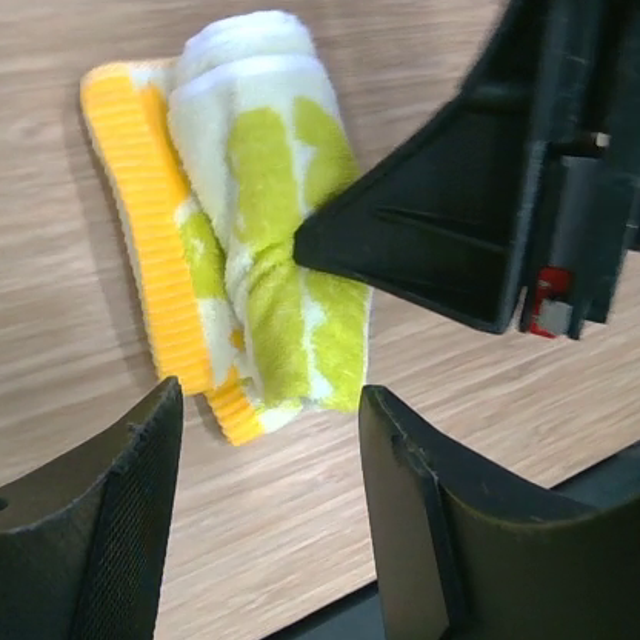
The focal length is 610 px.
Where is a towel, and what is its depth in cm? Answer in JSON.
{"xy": [256, 130], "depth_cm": 18.9}
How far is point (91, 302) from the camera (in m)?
0.222
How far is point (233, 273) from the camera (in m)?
0.208
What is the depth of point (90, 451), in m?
0.100
